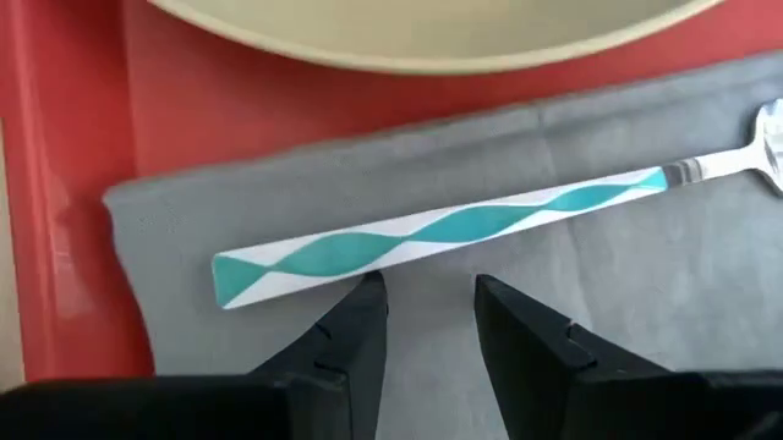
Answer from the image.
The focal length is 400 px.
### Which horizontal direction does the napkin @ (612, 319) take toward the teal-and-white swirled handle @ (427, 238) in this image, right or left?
Left.

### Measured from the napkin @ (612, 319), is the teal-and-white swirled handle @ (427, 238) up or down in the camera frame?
Up.

